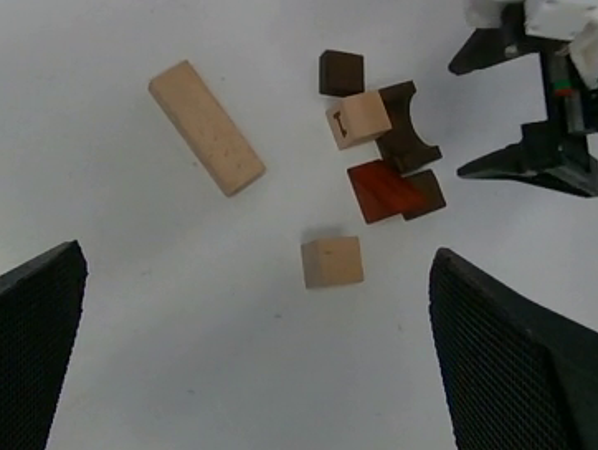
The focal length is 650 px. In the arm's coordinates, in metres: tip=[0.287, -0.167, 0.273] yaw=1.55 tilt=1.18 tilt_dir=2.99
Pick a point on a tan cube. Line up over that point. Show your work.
Tan cube: pixel (331, 262)
Where the gripper would land: (138, 320)
Error right in the picture ≈ 0.114 m
Error up in the picture ≈ 0.038 m
Picture right, in the arm's axes = (cos(yaw), sin(yaw)) = (cos(1.55), sin(1.55)) = (0.021, 1.000)
Picture up, in the arm's axes = (-sin(yaw), cos(yaw)) = (-1.000, 0.021)
Move = error right × picture right + error up × picture up = 0.114 × (0.021, 1.000) + 0.038 × (-1.000, 0.021) = (-0.036, 0.115) m
Target = tip + move = (0.287, -0.167) + (-0.036, 0.115) = (0.251, -0.052) m
Distance to move = √((-0.036)² + 0.115²) = 0.121 m
Lined up before moving (within 0.02 m)? 0.121 ≥ 0.02, so no
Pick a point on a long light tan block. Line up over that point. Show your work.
Long light tan block: pixel (179, 91)
Where the gripper would land: (138, 320)
Error right in the picture ≈ 0.013 m
Error up in the picture ≈ 0.144 m
Picture right, in the arm's axes = (cos(yaw), sin(yaw)) = (cos(1.55), sin(1.55)) = (0.021, 1.000)
Picture up, in the arm's axes = (-sin(yaw), cos(yaw)) = (-1.000, 0.021)
Move = error right × picture right + error up × picture up = 0.013 × (0.021, 1.000) + 0.144 × (-1.000, 0.021) = (-0.144, 0.016) m
Target = tip + move = (0.287, -0.167) + (-0.144, 0.016) = (0.143, -0.151) m
Distance to move = √((-0.144)² + 0.016²) = 0.145 m
Lined up before moving (within 0.02 m)? 0.145 ≥ 0.02, so no
